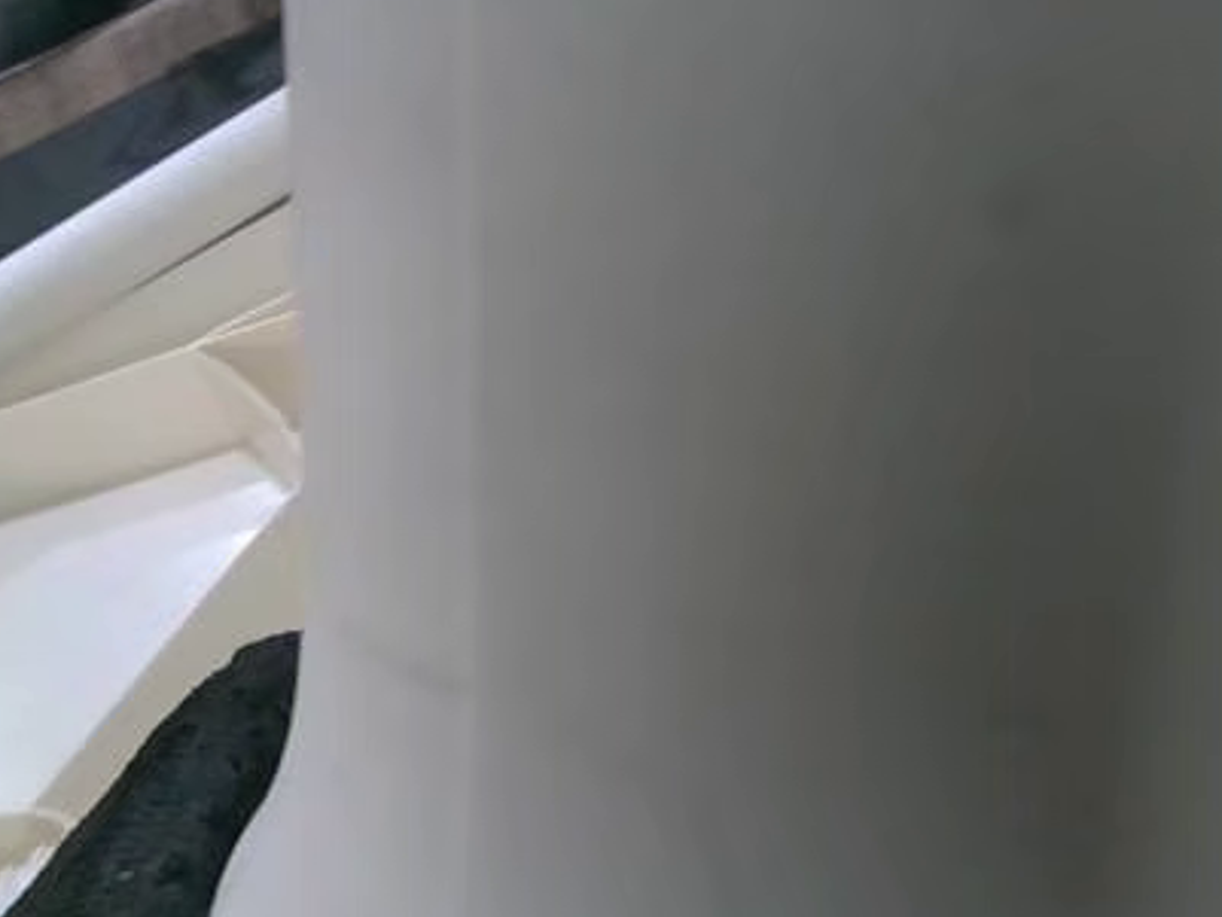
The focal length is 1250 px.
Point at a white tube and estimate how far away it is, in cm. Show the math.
Position in the image: (202, 190)
Edges: (24, 244), (72, 322)
Size in pixels = √((72 − 24)² + (322 − 244)²) = 92 px
True size ≈ 2.9 cm
Depth = focal length × true size ÷ size in pixels = 1250 × 2.9 ÷ 92 = 39.4 cm
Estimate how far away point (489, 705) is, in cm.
5.3
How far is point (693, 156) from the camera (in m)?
0.047
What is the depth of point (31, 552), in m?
0.345
